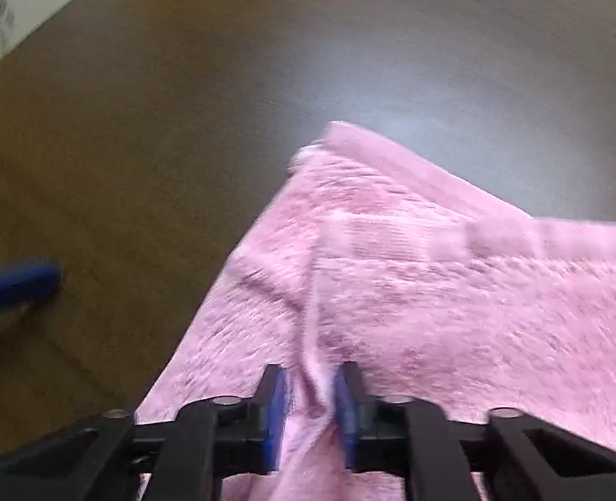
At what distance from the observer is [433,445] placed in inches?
3.09

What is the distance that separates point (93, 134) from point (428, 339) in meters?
0.21

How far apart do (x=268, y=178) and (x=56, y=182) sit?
11.6cm

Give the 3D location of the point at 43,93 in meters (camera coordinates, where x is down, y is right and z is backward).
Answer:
(-0.101, -0.170, -0.278)

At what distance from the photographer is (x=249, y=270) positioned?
0.632 ft

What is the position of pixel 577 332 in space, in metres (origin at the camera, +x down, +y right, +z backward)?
(0.027, 0.089, -0.148)

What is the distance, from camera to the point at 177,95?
0.27 m

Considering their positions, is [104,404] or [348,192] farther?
[348,192]

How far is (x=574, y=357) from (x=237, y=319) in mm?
121

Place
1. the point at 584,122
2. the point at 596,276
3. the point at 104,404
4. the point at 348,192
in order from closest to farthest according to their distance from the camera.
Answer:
1. the point at 596,276
2. the point at 104,404
3. the point at 348,192
4. the point at 584,122

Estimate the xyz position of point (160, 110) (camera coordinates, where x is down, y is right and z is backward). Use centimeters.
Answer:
(-7.8, -8.2, -26.2)

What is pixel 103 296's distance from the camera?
0.689ft

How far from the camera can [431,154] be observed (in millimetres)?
240

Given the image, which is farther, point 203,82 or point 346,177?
point 203,82

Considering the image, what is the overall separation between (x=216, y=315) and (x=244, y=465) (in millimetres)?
100

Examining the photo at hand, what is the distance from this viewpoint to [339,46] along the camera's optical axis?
28.1 cm

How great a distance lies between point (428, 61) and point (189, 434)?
25.5 cm

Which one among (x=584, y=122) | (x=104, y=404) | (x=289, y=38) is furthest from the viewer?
(x=289, y=38)

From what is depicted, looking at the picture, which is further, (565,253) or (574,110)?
(574,110)

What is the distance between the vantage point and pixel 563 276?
6.56 inches

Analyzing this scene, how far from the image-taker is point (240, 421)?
9.6 cm

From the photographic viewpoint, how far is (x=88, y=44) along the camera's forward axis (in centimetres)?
29.9

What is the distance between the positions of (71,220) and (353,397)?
0.18 m
